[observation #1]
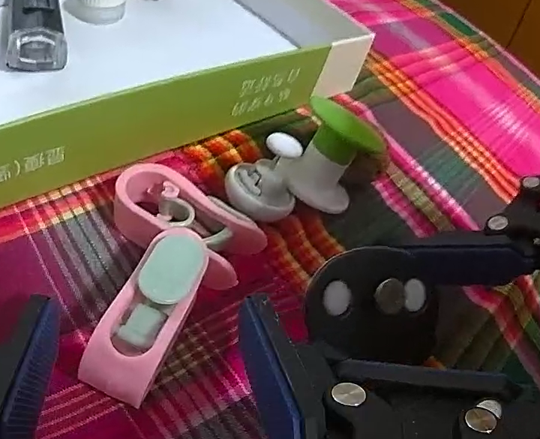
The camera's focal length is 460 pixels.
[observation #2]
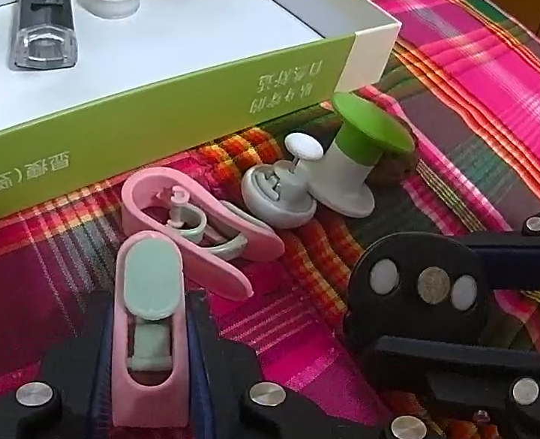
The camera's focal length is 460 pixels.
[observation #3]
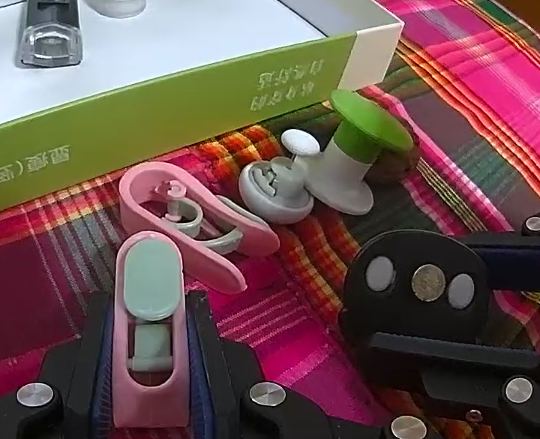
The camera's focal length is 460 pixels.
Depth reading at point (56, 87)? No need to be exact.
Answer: 173 millimeters.
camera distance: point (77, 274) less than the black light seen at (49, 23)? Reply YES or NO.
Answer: YES
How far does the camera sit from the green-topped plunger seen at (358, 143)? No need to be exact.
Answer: Maybe 148 millimeters.
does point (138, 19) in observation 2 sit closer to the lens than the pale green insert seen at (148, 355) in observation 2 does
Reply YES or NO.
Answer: NO
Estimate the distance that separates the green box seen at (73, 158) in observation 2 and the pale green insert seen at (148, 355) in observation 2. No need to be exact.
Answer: 65 millimeters
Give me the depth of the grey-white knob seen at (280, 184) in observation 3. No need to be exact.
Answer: The camera is 146 millimeters from the grey-white knob seen at (280, 184) in observation 3.
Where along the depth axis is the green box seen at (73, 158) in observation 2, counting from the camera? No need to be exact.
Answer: 129 millimeters from the camera.
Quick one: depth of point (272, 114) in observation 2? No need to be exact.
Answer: It's about 182 millimeters away.
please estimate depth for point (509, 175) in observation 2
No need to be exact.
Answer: About 210 millimeters.
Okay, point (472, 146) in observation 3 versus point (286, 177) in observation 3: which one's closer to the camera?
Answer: Point (286, 177) in observation 3 is in front.
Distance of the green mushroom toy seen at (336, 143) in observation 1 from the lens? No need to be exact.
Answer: About 160 millimeters.
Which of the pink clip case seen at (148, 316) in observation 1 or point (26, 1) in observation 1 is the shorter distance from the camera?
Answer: The pink clip case seen at (148, 316) in observation 1 is in front.
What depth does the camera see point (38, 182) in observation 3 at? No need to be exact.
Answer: It's 132 millimeters away.
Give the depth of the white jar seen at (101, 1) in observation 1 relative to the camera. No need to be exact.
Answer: 205 millimeters from the camera.
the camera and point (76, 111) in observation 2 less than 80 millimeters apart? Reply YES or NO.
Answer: NO
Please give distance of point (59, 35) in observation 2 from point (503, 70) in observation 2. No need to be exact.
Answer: ~281 millimeters
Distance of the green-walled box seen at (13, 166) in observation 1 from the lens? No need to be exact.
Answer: Maybe 123 millimeters.
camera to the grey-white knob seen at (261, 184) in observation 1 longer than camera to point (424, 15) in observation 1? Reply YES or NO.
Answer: NO
